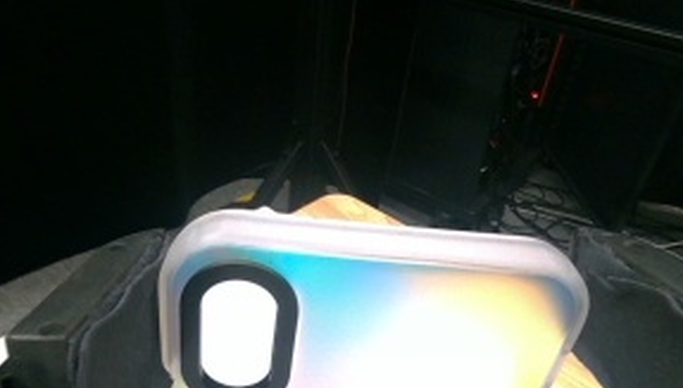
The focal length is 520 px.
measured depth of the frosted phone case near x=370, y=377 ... 3 inches
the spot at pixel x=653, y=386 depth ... 3 inches
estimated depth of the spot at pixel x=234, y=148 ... 54 inches
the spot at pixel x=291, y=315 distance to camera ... 3 inches
